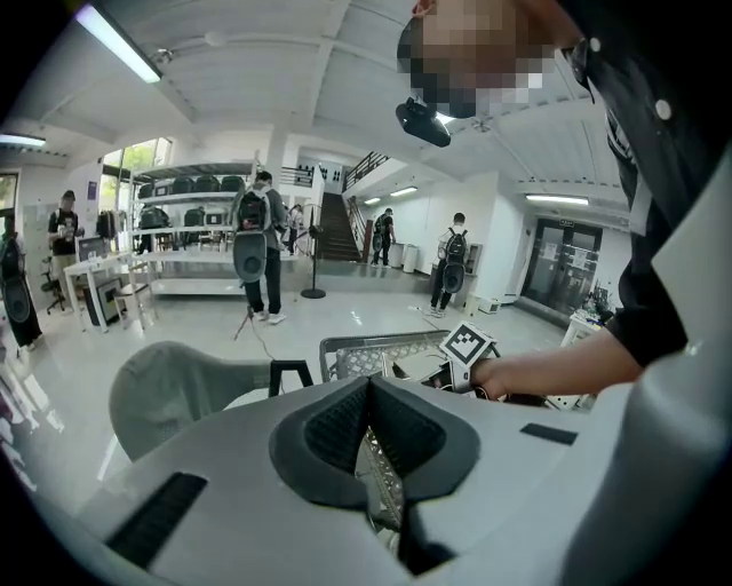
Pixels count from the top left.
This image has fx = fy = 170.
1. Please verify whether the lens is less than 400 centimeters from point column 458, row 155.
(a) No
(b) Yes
(b) Yes
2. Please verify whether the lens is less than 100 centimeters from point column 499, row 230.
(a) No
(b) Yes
(a) No
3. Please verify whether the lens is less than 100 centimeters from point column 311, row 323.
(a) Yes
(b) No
(b) No
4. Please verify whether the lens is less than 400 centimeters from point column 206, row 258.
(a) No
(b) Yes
(b) Yes
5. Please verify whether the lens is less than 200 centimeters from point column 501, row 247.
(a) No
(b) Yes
(a) No
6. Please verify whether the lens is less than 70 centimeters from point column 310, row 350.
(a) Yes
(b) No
(b) No
